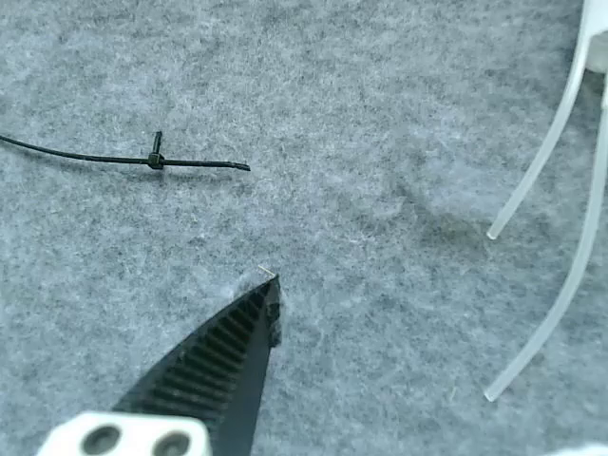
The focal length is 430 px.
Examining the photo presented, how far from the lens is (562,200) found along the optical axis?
12.8 cm

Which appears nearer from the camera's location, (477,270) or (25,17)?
(477,270)

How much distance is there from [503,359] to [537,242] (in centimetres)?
3.6

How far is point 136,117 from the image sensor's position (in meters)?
0.161

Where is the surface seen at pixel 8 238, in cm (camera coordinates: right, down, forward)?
(-11.4, 0.5, 16.5)

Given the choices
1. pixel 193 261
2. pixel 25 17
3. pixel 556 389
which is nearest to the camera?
pixel 556 389

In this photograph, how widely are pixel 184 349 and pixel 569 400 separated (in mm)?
106

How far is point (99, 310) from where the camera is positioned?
0.153m

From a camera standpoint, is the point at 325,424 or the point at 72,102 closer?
the point at 325,424

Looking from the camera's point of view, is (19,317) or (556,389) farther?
(19,317)

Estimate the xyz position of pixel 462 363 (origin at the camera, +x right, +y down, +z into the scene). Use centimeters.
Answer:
(4.7, 4.0, 12.7)

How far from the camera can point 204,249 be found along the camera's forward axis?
148 millimetres

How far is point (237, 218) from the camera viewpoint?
14.7 cm

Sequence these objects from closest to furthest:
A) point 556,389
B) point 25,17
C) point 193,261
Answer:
point 556,389 < point 193,261 < point 25,17

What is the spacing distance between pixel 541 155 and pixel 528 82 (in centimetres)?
2.4

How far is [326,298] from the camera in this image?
0.137 m

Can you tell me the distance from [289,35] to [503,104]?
76 mm

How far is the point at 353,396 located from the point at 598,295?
0.076m

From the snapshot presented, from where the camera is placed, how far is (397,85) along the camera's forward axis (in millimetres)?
143

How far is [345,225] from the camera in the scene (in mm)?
139

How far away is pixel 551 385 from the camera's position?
0.121 m

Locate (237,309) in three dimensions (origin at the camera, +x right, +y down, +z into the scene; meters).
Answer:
(-0.017, 0.021, 0.111)

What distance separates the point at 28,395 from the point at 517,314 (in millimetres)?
166
